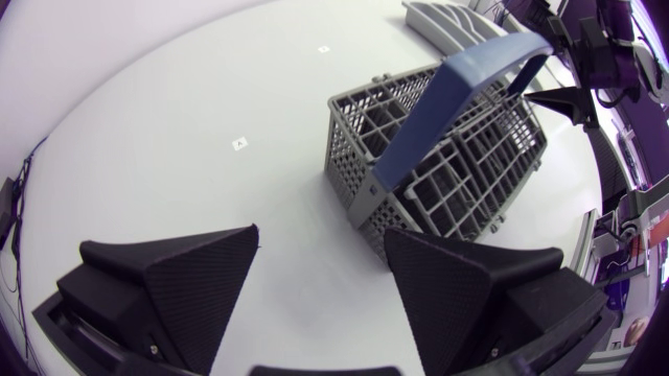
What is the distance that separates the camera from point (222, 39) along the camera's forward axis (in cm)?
39.5

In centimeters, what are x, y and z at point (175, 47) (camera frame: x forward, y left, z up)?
(38.4, 32.1, 26.4)

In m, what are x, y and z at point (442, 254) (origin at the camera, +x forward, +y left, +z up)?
(0.060, -0.034, -0.024)

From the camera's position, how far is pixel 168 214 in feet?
0.79

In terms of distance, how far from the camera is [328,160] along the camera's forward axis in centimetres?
24.8

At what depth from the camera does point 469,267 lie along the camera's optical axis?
4.6cm

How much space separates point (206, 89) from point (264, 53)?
0.398 feet

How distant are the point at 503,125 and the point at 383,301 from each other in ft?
0.71

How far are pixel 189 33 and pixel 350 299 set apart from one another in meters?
0.58

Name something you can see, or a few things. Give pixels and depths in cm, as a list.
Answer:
- basket (459,157): 16.8 cm

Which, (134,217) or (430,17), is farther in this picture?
(430,17)

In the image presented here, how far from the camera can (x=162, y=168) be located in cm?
26.4

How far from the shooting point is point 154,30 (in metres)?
0.36

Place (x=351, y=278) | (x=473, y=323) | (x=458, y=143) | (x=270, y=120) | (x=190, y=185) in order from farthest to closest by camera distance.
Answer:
(x=270, y=120)
(x=190, y=185)
(x=351, y=278)
(x=458, y=143)
(x=473, y=323)

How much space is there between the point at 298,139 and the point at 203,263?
246 mm

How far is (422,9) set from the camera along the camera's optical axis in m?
0.45

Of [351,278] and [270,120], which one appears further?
[270,120]

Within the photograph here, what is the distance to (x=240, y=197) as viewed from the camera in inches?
10.14
